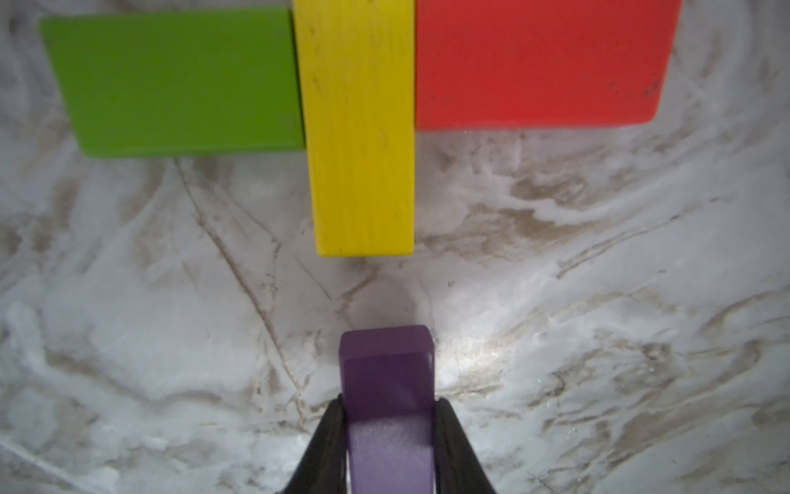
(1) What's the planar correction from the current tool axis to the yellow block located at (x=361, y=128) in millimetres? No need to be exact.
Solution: Left 7mm; up 83mm
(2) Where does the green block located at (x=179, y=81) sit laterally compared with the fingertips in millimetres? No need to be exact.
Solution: Left 52mm
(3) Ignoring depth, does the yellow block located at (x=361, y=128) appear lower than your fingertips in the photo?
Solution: No
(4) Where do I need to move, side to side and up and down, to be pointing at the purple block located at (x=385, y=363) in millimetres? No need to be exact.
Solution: Left 1mm; up 23mm
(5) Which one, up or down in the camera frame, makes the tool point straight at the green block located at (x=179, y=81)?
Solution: Up
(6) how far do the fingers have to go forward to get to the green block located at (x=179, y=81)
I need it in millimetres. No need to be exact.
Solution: 18mm
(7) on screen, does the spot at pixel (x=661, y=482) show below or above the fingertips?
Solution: Below
